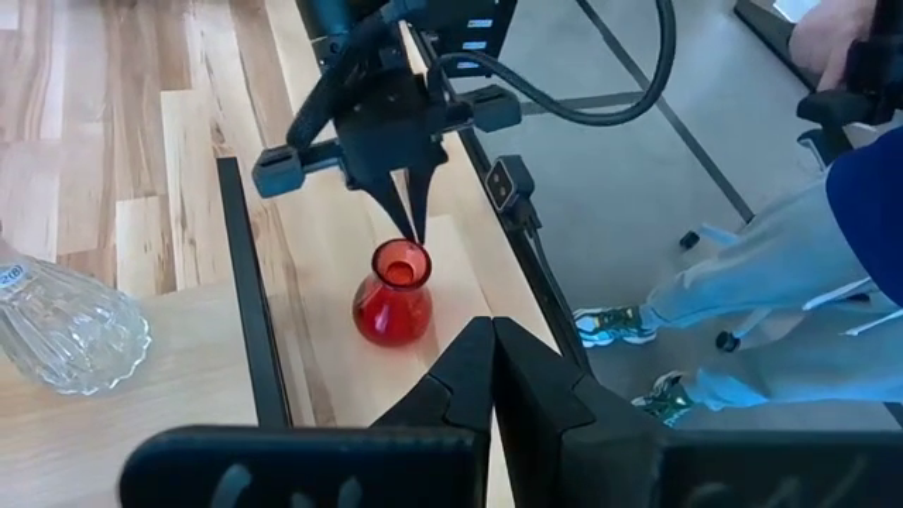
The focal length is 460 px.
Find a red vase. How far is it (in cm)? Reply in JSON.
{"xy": [392, 301], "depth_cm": 35.4}
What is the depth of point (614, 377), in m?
1.395
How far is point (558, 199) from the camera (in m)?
1.717
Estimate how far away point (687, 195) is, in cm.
187.1
